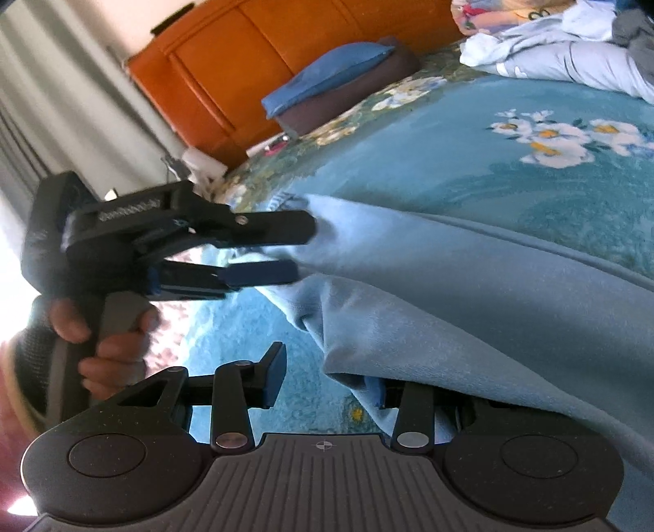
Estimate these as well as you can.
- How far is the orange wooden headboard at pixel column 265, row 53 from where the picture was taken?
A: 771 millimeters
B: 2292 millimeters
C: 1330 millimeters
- A
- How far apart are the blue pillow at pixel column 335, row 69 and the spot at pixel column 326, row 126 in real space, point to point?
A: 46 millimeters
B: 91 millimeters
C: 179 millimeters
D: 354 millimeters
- C
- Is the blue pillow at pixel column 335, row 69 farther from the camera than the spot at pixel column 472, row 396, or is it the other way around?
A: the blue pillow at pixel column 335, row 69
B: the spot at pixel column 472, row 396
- A
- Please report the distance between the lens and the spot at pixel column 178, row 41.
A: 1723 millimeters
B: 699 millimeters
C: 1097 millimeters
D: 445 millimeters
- B
